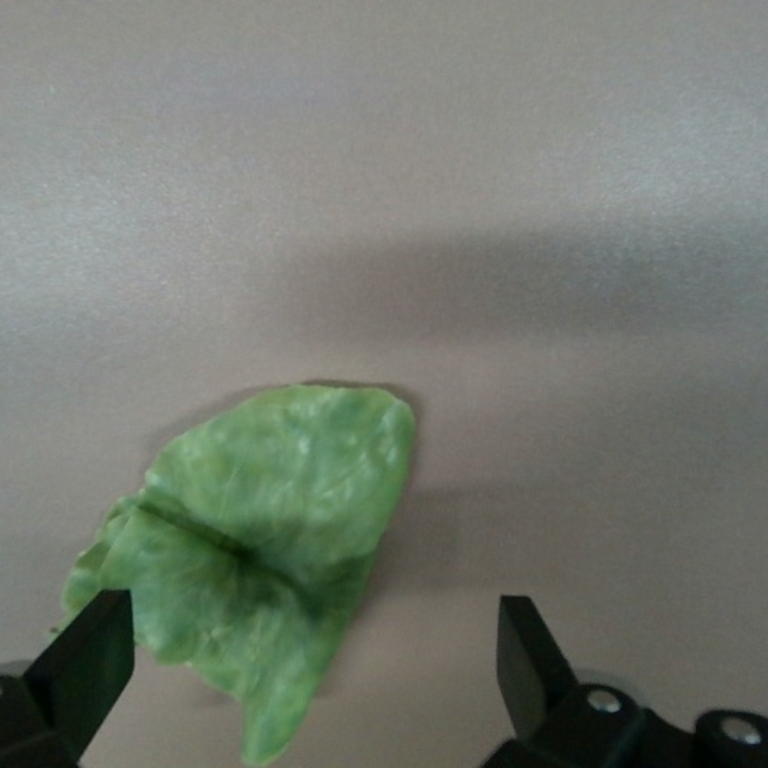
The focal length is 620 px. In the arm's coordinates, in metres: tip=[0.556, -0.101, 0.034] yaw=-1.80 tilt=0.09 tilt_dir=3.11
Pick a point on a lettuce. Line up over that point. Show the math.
Lettuce: at (252, 536)
Spot straight below the gripper: (319, 586)
Offset right in the image ≈ -0.021 m
Offset up in the image ≈ 0.014 m
Image right, in the arm's axes = (cos(yaw), sin(yaw)) = (cos(-1.80), sin(-1.80)) = (-0.227, -0.974)
Image up, in the arm's axes = (-sin(yaw), cos(yaw)) = (0.974, -0.227)
Move = offset right · image right + offset up · image up = -0.021 · (-0.227, -0.974) + 0.014 · (0.974, -0.227) = (0.018, 0.017) m
Goal = tip + move = (0.556, -0.101) + (0.018, 0.017) = (0.574, -0.084) m
Distance to move = √(0.018² + 0.017²) = 0.025 m
Lined up before the move (within 0.02 m)? 0.025 ≥ 0.02, so no
